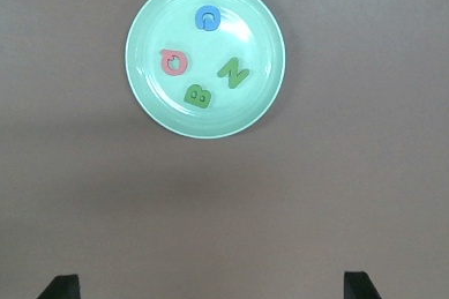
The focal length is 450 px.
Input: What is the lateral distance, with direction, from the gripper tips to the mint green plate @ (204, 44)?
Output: Left by 1.3 in
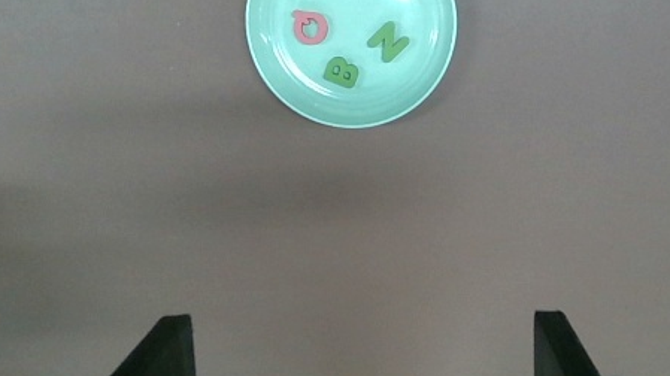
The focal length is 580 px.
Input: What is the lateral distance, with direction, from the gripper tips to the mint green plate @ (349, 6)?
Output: Left by 1.4 in
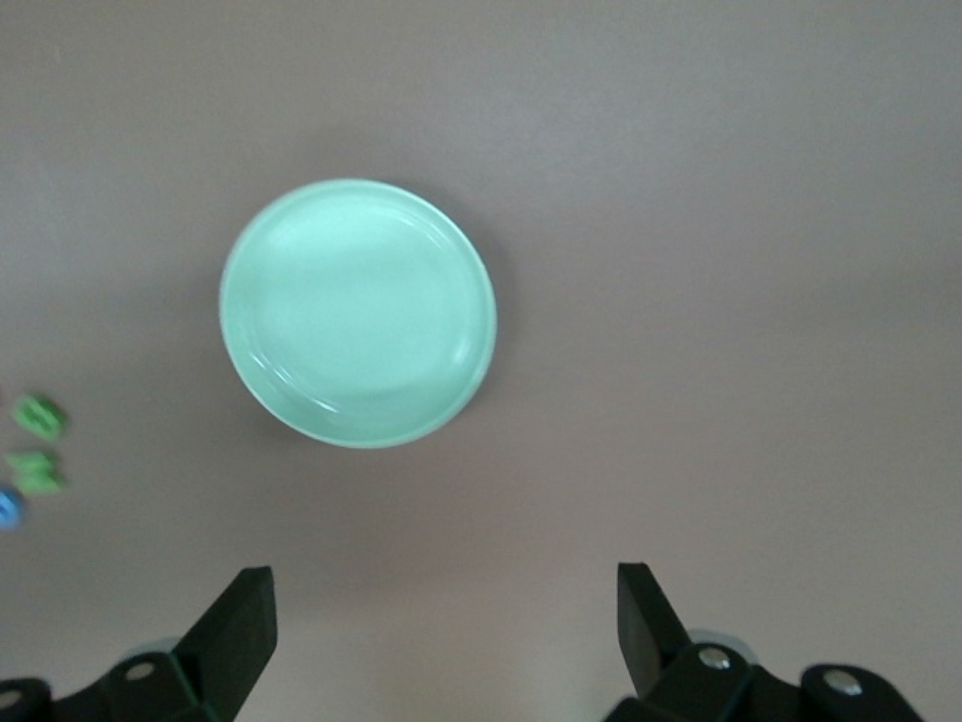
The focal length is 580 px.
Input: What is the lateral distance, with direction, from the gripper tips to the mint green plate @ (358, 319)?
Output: Left by 3.3 in
